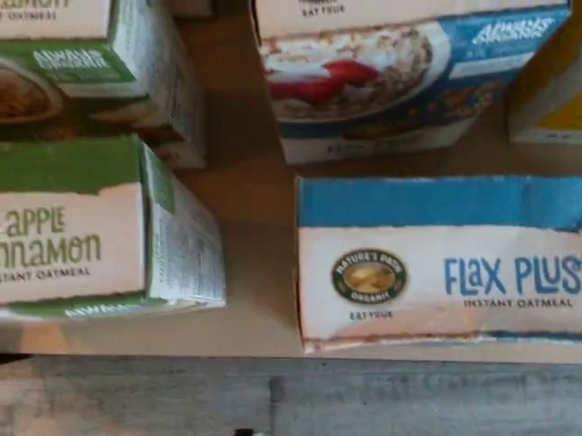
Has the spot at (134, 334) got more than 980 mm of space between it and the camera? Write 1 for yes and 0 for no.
0
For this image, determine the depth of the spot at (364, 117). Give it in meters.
0.308 m
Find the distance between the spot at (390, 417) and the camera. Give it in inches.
18.4 in
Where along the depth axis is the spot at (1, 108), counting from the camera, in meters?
0.284 m
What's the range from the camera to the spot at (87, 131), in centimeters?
31.9 cm
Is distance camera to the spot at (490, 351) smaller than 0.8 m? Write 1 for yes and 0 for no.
1
